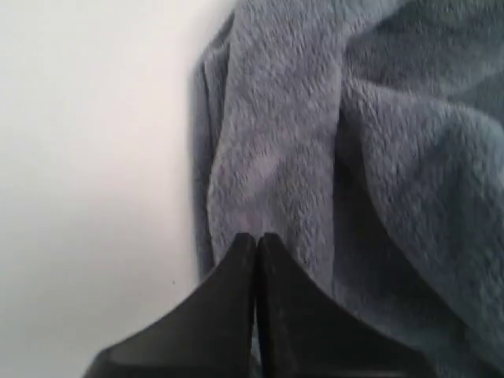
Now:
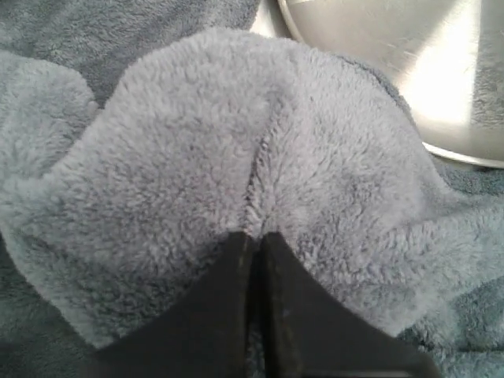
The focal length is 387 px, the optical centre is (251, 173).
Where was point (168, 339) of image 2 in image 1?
on the gripper
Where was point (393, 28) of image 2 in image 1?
out of view
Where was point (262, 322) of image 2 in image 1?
on the gripper
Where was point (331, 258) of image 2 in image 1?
out of view
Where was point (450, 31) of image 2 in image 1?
out of view
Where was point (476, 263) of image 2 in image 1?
out of view
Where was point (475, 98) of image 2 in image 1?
out of view
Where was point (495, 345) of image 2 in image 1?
out of view
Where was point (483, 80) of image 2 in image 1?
out of view
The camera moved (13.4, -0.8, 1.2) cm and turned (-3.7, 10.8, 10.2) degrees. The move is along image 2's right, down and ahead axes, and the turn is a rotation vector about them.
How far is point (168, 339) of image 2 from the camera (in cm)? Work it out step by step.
Same point in image 1: it moves with the camera, so can't triangulate
Estimated depth ~ 6.0 cm
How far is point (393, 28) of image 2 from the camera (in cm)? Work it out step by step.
Same point in image 1: out of view, so can't triangulate
Estimated depth ~ 23.0 cm
